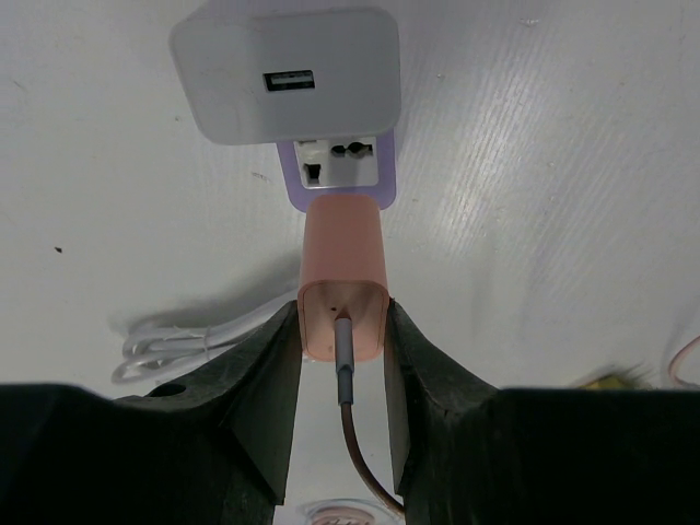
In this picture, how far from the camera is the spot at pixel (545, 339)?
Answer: About 299mm.
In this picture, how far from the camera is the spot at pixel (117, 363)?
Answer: About 347mm.
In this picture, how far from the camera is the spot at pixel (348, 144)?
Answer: About 174mm.
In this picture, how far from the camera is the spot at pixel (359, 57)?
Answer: About 100mm.
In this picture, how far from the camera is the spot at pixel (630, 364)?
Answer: About 314mm.
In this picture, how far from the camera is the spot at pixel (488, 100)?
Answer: About 191mm.
